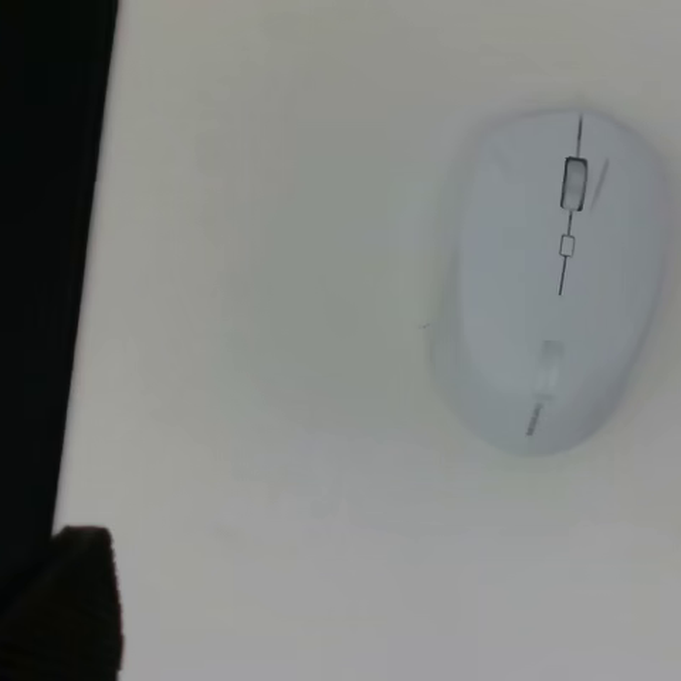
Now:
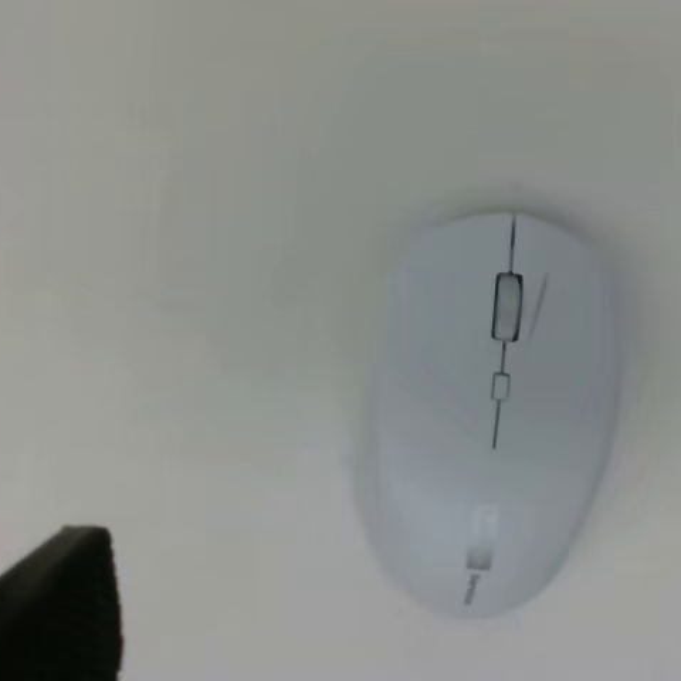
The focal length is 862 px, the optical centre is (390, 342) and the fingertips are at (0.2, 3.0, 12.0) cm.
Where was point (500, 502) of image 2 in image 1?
[562, 344]
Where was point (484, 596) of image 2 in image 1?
[544, 429]
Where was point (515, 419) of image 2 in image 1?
[579, 274]
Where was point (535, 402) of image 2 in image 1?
[593, 267]
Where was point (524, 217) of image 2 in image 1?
[590, 116]
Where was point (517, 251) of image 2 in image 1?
[583, 142]
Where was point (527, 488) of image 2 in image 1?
[585, 334]
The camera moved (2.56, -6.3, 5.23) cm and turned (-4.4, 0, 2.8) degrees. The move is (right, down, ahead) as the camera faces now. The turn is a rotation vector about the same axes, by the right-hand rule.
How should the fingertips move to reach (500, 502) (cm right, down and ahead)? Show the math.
Match in image 1: (562, 344)
Lens distortion: small
Without the rotation = (562, 344) rotated by (4.4, 0, -2.8) degrees = (561, 269)
Shift in y = 269 - 502 = -233 px
Pixels from centre = 269 - 342 = -73 px
Depth = (focal length * move down - pixels from centre * move ahead) / shift = (862 * (-6.3) - (-73) * 5.23) / (-233) = (-5430.6 - (-381.79)) / (-233) = -5048.81 / (-233) = 21.7 cm
Right of the camera = (x - centre x) * depth / focal length = (500 - 390) * 21.7 / 862 = 2.8 cm
Down from the camera = (y - centre y) * depth / focal length = (502 - 342) * 21.7 / 862 = 4.0 cm
Offset = (right, down, depth) - fingertips = (2.8, 4.0, 21.7) - (0.2, 3.0, 12.0) = (2.6, 1.0, 9.7) cm
If I closed now, would that point be between the fingertips? no
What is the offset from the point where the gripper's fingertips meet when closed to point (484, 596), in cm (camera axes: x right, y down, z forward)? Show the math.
Match in image 1: (544, 429)
Lens distortion: small
Without the rotation = (544, 429) rotated by (4.4, 0, -2.8) degrees = (546, 355)
Shift in y = 355 - 596 = -241 px
Pixels from centre = 355 - 342 = 13 px
Depth = (focal length * move down - pixels from centre * move ahead) / shift = (862 * (-6.3) - 13 * 5.23) / (-241) = (-5430.6 - 67.99) / (-241) = -5498.59 / (-241) = 22.8 cm
Right of the camera = (x - centre x) * depth / focal length = (484 - 390) * 22.8 / 862 = 2.5 cm
Down from the camera = (y - centre y) * depth / focal length = (596 - 342) * 22.8 / 862 = 6.7 cm
Offset = (right, down, depth) - fingertips = (2.5, 6.7, 22.8) - (0.2, 3.0, 12.0) = (2.3, 3.7, 10.8) cm
If I closed now, would that point be between the fingertips? no
